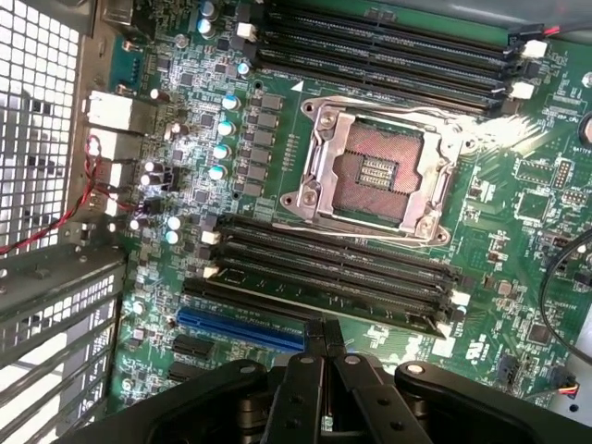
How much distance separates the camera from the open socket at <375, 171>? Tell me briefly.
Looks like 21.2 cm.

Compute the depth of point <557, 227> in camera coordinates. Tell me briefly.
Roughly 20.7 cm from the viewpoint.

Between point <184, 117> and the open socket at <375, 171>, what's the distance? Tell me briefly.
I'd say 11.8 cm.

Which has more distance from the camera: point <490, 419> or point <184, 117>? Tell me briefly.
I think point <184, 117>.

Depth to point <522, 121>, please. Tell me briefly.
Approximately 20.0 cm.

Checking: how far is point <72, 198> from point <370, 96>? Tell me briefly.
It's about 17.7 cm.

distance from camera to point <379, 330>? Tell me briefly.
About 22.9 cm.

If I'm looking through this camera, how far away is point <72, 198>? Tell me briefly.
The depth is 20.2 cm.

